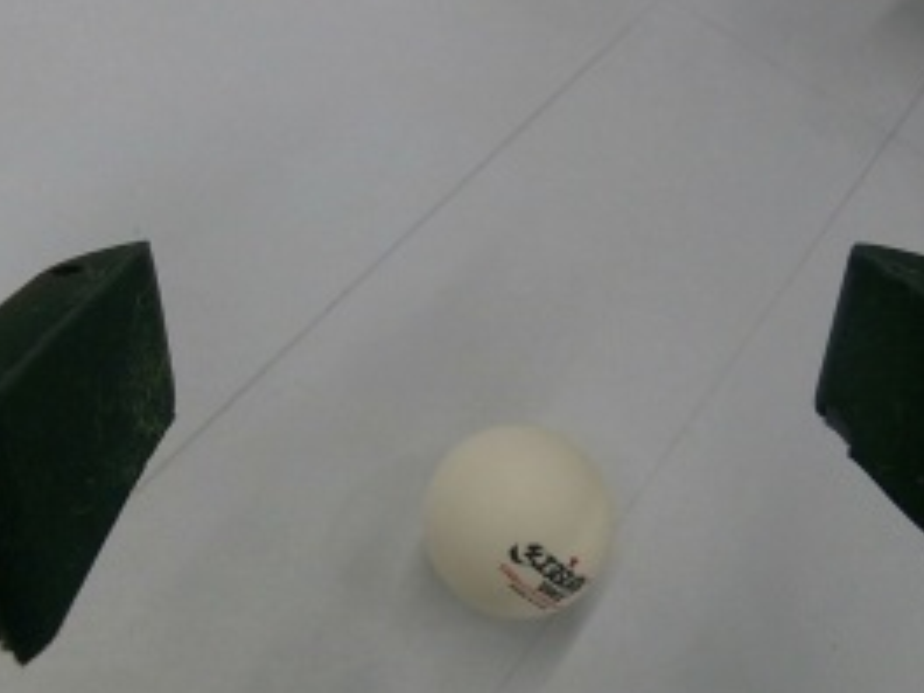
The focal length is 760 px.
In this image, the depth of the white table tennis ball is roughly 14.7 cm.
